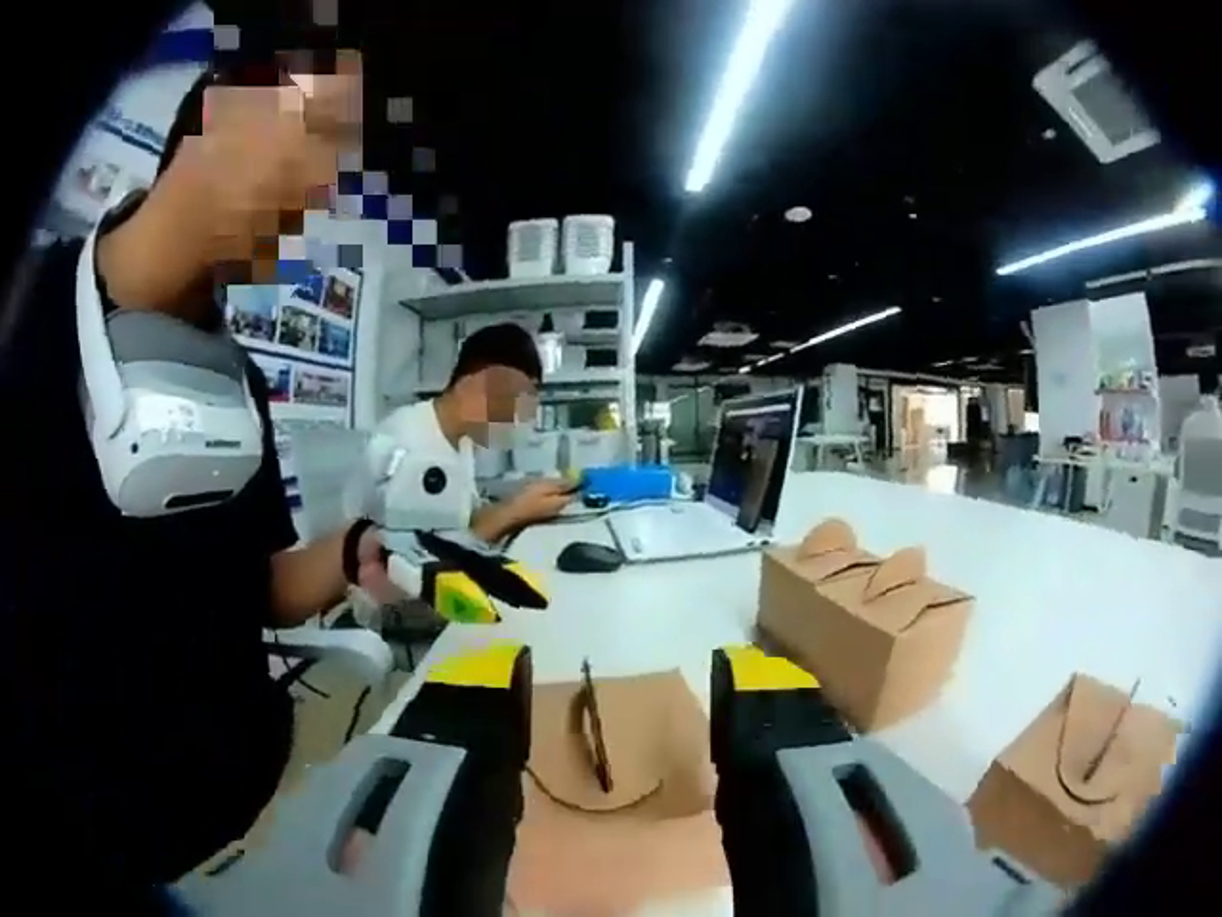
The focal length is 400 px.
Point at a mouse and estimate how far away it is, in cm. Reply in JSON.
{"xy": [579, 558], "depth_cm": 57.0}
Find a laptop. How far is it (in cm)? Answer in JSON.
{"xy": [732, 520], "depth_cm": 74.6}
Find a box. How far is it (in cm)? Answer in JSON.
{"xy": [875, 629], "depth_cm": 19.5}
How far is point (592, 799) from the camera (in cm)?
9.7
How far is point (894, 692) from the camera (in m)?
0.182
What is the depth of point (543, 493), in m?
0.906
